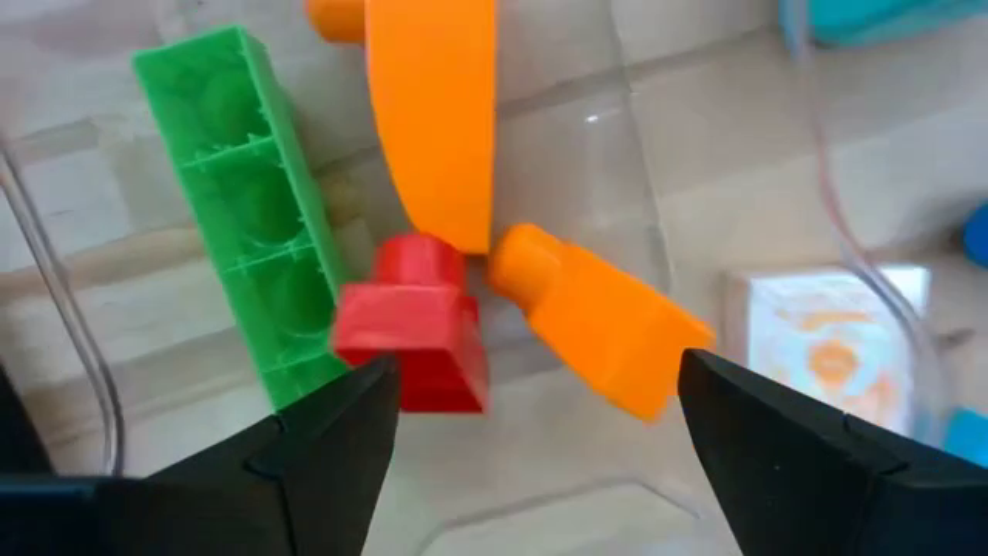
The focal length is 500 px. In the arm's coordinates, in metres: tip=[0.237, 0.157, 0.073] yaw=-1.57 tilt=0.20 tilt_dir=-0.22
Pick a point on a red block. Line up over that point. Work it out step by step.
Red block: at (412, 328)
Where the gripper would land: (523, 319)
Offset right in the image ≈ -0.031 m
Offset up in the image ≈ 0.004 m
Image right, in the arm's axes = (cos(yaw), sin(yaw)) = (cos(-1.57), sin(-1.57)) = (0.001, -1.000)
Image up, in the arm's axes = (-sin(yaw), cos(yaw)) = (1.000, 0.001)
Move = offset right * image right + offset up * image up = -0.031 * (0.001, -1.000) + 0.004 * (1.000, 0.001) = (0.004, 0.031) m
Target = tip + move = (0.237, 0.157) + (0.004, 0.031) = (0.241, 0.188) m
Length of the move = sqrt(0.004^2 + 0.031^2) = 0.031 m
Lined up to begin with (within 0.02 m)? 0.031 >= 0.02, so no
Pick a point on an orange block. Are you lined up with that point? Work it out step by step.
Orange block: at (599, 322)
Where the gripper would land: (523, 319)
Offset right in the image ≈ 0.022 m
Offset up in the image ≈ 0.001 m
Image right, in the arm's axes = (cos(yaw), sin(yaw)) = (cos(-1.57), sin(-1.57)) = (0.001, -1.000)
Image up, in the arm's axes = (-sin(yaw), cos(yaw)) = (1.000, 0.001)
Move = offset right * image right + offset up * image up = 0.022 * (0.001, -1.000) + 0.001 * (1.000, 0.001) = (0.001, -0.022) m
Target = tip + move = (0.237, 0.157) + (0.001, -0.022) = (0.238, 0.135) m
Length of the move = sqrt(0.001^2 + (-0.022)^2) = 0.022 m
Lined up (within 0.02 m)? 0.022 >= 0.02, so no
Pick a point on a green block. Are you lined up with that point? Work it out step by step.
Green block: at (246, 201)
Where the gripper would land: (523, 319)
Offset right in the image ≈ -0.086 m
Offset up in the image ≈ 0.037 m
Image right, in the arm's axes = (cos(yaw), sin(yaw)) = (cos(-1.57), sin(-1.57)) = (0.001, -1.000)
Image up, in the arm's axes = (-sin(yaw), cos(yaw)) = (1.000, 0.001)
Move = offset right * image right + offset up * image up = -0.086 * (0.001, -1.000) + 0.037 * (1.000, 0.001) = (0.037, 0.086) m
Target = tip + move = (0.237, 0.157) + (0.037, 0.086) = (0.274, 0.243) m
Length of the move = sqrt(0.037^2 + 0.086^2) = 0.094 m
Lined up (within 0.02 m)? 0.094 >= 0.02, so no
